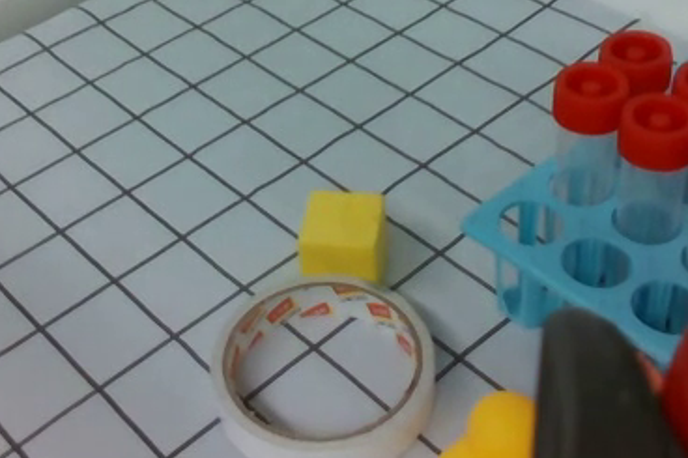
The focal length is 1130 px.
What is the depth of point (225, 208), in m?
0.576
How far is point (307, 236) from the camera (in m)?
0.510
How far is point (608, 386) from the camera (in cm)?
9.4
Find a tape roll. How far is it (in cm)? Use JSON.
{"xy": [350, 455], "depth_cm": 44.1}
